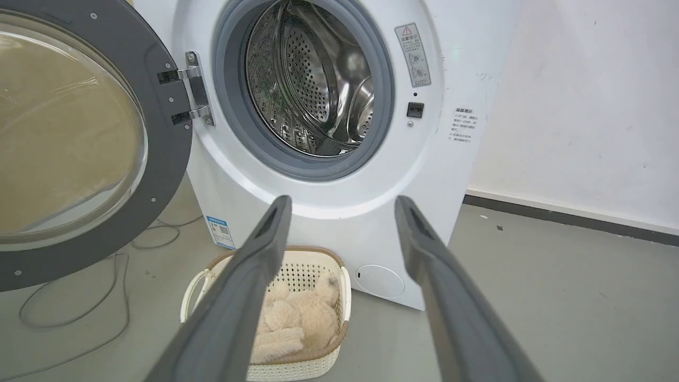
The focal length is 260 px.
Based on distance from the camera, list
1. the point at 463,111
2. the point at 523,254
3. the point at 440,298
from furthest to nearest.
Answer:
the point at 523,254 > the point at 463,111 > the point at 440,298

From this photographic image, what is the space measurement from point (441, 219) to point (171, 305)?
0.680 meters

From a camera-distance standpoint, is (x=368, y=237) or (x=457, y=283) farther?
(x=368, y=237)

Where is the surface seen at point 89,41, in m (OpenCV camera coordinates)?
(-0.353, -0.212, 0.342)

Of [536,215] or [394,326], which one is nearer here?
[394,326]

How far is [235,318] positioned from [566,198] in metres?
1.094

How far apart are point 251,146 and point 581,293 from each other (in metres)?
0.920

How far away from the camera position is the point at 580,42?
0.627 metres

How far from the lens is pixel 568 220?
2.835ft

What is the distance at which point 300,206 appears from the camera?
1.876 feet

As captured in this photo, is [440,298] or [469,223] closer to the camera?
[440,298]

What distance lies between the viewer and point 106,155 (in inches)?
14.25

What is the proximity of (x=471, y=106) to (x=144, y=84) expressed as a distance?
508 millimetres

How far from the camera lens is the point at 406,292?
23.18 inches

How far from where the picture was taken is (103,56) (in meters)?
0.364

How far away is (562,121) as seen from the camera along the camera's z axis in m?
0.729

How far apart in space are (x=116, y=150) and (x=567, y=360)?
94.3 cm

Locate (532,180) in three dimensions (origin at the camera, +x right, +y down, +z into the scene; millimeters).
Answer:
(643, -33, 843)

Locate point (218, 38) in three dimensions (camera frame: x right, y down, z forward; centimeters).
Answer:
(-20.7, -26.2, 43.6)

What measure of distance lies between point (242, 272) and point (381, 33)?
0.377 meters

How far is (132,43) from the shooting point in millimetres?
382

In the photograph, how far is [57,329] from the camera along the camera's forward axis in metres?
0.577

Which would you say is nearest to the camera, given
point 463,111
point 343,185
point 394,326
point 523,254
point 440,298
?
point 440,298
